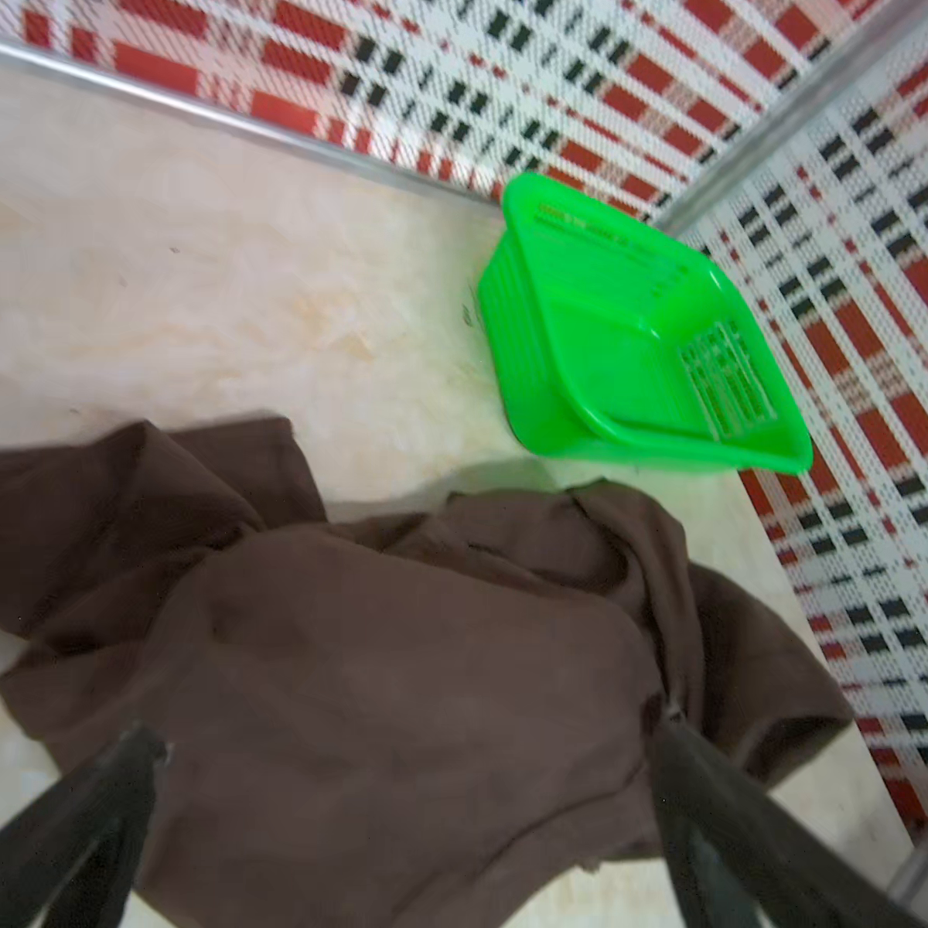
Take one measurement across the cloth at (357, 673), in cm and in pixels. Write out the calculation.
Actual size ≈ 39.4 cm
Opposite edges: (4, 673), (826, 673)
Size in pixels = 826 − 4 = 822 px
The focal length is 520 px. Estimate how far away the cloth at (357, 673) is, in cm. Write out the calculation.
Depth = focal length × actual size / size in pixels = 520 × 39.4 / 822 = 24.9 cm
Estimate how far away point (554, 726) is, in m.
0.255
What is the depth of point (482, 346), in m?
0.502
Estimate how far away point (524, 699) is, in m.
0.251
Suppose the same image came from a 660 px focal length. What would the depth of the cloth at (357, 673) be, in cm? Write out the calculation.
Depth = focal length × actual size / size in pixels = 660 × 39.4 / 822 = 31.6 cm
